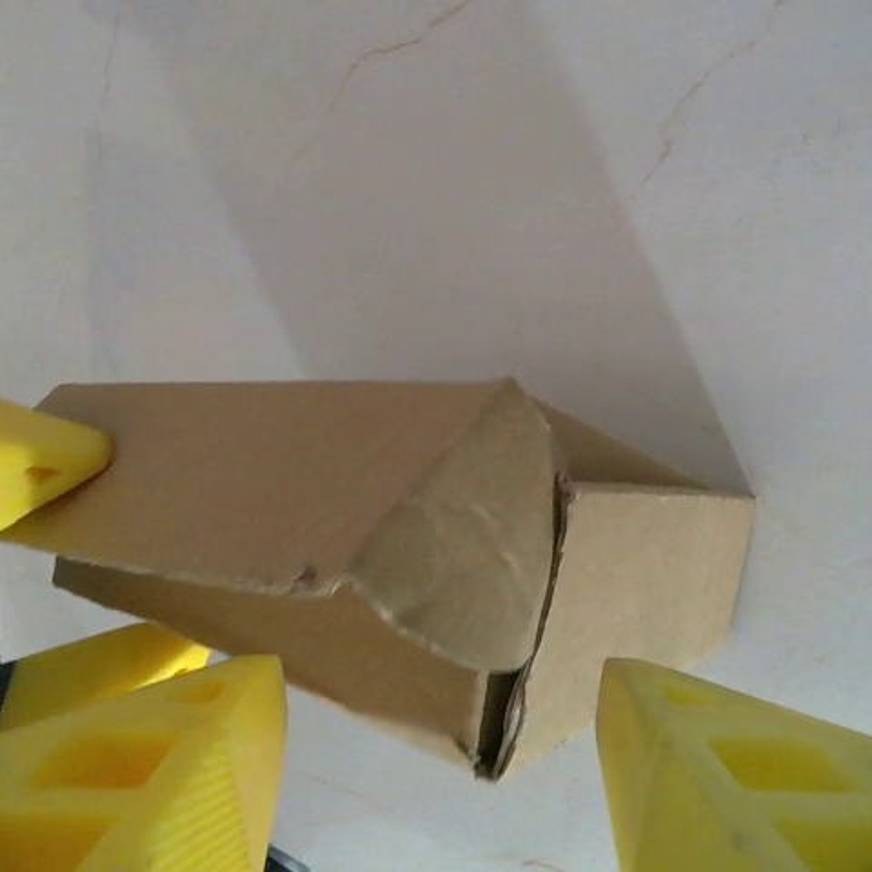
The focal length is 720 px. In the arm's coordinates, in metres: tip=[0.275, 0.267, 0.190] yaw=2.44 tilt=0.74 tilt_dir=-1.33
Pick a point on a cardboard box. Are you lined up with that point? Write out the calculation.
Cardboard box: at (442, 553)
Spot straight below the gripper: (526, 644)
Offset right in the image ≈ -0.005 m
Offset up in the image ≈ 0.017 m
Image right, in the arm's axes = (cos(yaw), sin(yaw)) = (cos(2.44), sin(2.44)) = (-0.764, 0.645)
Image up, in the arm's axes = (-sin(yaw), cos(yaw)) = (-0.645, -0.764)
Move = offset right × image right + offset up × image up = -0.005 × (-0.764, 0.645) + 0.017 × (-0.645, -0.764) = (-0.007, -0.016) m
Goal = tip + move = (0.275, 0.267) + (-0.007, -0.016) = (0.268, 0.251) m
Length of the move = √((-0.007)² + (-0.016)²) = 0.017 m
Lined up (within 0.02 m)? 0.017 < 0.02, so yes
